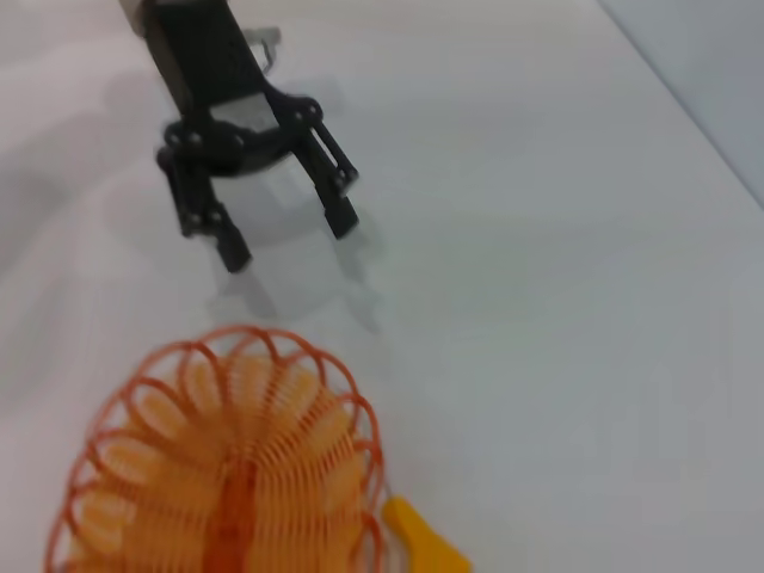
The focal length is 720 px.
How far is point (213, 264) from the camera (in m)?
0.44
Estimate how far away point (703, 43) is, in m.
0.63
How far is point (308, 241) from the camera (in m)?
0.47
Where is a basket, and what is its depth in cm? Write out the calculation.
Location: (221, 458)
Edge pixels: (84, 448), (380, 448)
Apparent span = 380 - 84 = 296 px
Physical span ≈ 14.2 cm
Distance = focal length * physical span / apparent span = 720 * 14.2 / 296 = 34.5 cm
